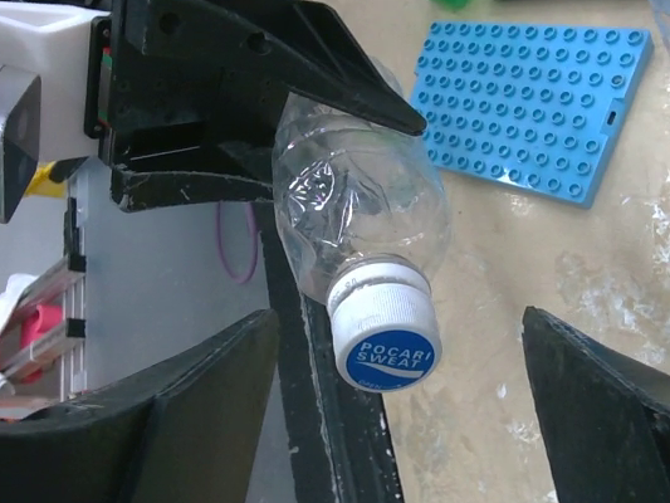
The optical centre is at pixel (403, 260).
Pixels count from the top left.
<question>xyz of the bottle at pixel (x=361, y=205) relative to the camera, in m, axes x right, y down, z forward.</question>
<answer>(-0.013, -0.017, 0.154)</answer>
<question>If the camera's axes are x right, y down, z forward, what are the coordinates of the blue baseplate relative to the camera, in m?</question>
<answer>(0.092, -0.121, 0.377)</answer>
